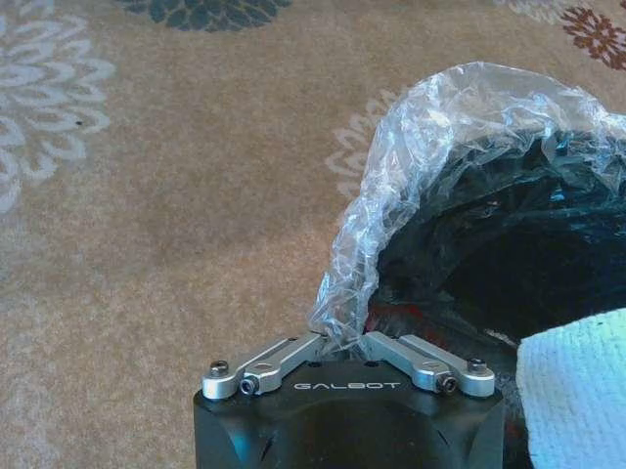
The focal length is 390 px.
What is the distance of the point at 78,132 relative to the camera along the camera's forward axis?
49.7cm

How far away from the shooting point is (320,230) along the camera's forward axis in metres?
0.52

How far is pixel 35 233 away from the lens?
431mm

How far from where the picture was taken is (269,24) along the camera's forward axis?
67.2 centimetres

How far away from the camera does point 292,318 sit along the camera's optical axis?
45.8cm

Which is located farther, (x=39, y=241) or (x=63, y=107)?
(x=63, y=107)

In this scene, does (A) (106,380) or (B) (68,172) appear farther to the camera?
(B) (68,172)

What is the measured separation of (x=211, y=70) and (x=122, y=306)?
382 millimetres

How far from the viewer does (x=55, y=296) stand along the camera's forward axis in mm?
408

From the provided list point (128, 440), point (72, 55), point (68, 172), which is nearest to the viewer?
point (128, 440)

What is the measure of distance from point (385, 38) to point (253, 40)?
0.842ft

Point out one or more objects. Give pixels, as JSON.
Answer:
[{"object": "crinkly clear plastic bag", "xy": [390, 187]}]

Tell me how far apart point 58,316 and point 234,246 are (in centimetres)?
20.0

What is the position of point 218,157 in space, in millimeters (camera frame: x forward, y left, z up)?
(530, 132, 113)

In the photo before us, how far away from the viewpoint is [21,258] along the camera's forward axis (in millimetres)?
416

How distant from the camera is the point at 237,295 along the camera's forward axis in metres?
0.45

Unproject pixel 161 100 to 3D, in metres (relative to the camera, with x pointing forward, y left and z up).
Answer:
(0.550, 0.220, 0.201)

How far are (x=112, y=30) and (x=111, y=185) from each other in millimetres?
279
